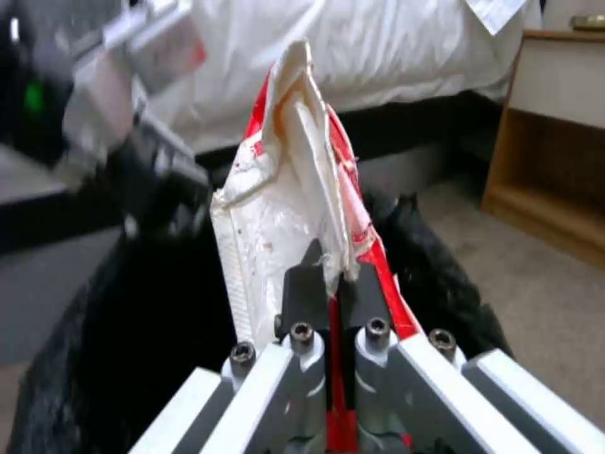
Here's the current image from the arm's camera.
the red-white wrapper located at (x=296, y=188) observed depth: 5.9 in
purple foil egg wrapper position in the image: can't see any purple foil egg wrapper
range to the spot at (x=538, y=265): 33.1 in
